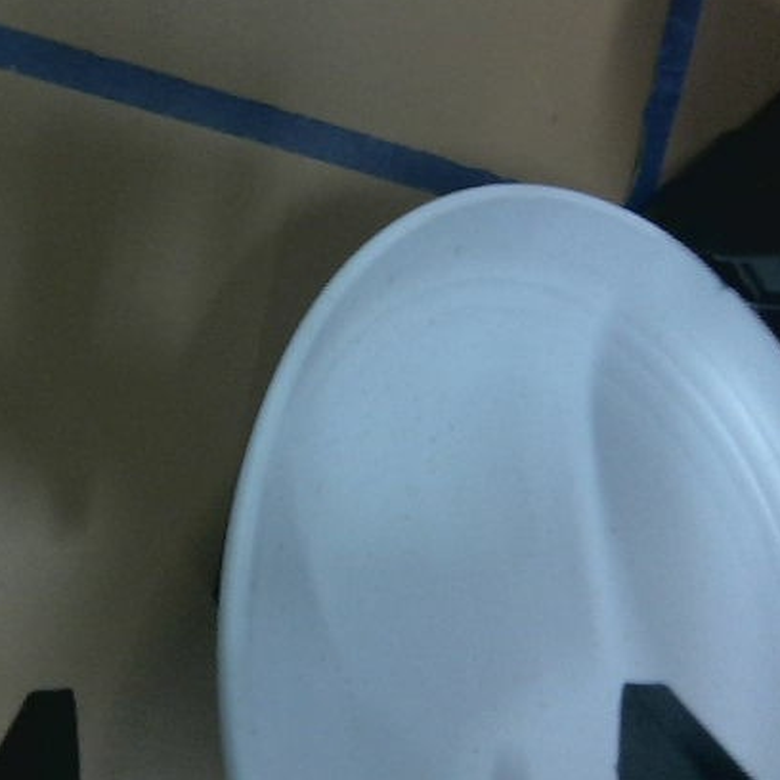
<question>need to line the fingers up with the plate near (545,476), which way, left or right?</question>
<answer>Should be right.</answer>
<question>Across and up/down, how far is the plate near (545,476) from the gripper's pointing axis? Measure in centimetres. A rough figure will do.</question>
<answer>Move 5 centimetres to the right and 3 centimetres up.</answer>
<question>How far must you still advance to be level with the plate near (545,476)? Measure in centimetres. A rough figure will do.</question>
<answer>5 centimetres in the pointing direction.</answer>
